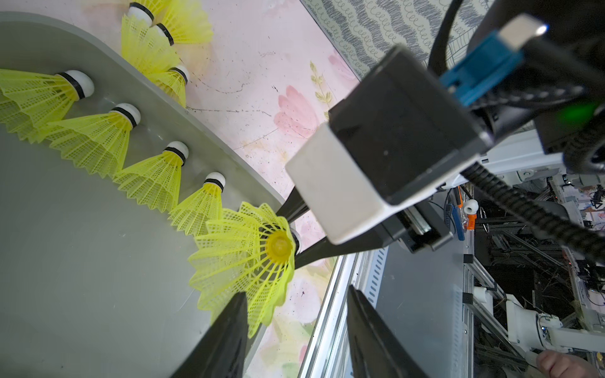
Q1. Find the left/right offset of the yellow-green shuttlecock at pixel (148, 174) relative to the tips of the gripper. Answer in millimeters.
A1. Close to 149 mm to the left.

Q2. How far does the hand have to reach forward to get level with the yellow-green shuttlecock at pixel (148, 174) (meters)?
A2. About 0.132 m.

